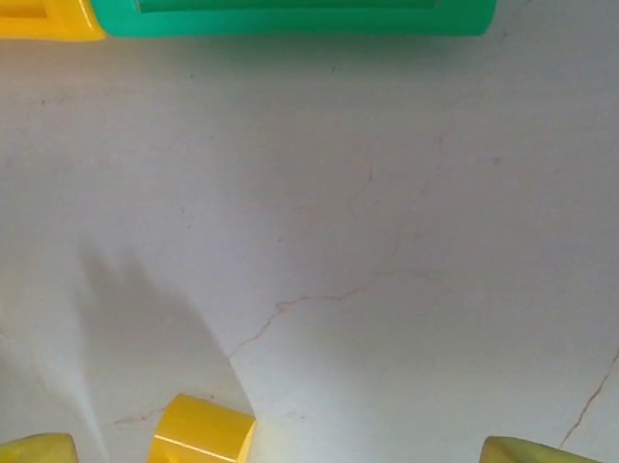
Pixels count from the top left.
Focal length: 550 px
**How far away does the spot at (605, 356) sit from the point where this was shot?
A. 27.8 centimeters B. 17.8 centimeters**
B. 17.8 centimeters

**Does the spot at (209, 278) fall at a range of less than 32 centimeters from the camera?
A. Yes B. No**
A. Yes

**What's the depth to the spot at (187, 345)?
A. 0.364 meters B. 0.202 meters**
B. 0.202 meters

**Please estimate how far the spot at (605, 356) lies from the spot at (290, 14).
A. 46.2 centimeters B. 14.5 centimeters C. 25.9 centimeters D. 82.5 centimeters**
B. 14.5 centimeters

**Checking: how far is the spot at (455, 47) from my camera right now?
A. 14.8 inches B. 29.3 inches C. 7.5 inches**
C. 7.5 inches

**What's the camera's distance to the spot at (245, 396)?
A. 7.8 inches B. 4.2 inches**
A. 7.8 inches

